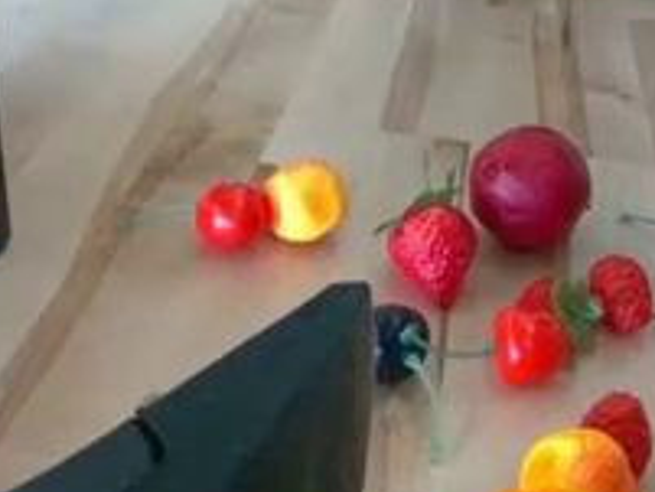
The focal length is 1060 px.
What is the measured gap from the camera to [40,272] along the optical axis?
393mm

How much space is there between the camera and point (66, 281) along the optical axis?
1.279 ft

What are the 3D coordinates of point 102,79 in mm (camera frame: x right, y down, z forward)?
(-104, -80, 517)

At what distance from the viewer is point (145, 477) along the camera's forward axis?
0.231 feet

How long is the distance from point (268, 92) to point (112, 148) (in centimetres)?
8.7

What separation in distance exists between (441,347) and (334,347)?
0.279 m

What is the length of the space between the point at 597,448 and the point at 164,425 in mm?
228

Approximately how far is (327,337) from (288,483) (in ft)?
0.056

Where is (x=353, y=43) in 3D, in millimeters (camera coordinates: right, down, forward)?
(15, -110, 569)

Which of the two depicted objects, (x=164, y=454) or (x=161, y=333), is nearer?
(x=164, y=454)

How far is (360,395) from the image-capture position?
100mm

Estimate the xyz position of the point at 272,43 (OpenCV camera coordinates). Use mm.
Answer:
(-28, -108, 563)

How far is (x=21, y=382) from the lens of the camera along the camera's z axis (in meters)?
0.347

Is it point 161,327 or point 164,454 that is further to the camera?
point 161,327

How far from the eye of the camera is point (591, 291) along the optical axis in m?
0.382

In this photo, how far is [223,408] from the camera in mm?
80

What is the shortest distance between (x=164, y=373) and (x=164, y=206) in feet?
0.322

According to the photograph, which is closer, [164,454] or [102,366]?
[164,454]

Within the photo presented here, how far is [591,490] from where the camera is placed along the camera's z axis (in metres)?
0.281

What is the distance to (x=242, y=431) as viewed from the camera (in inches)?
3.00

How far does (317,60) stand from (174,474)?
19.28 inches
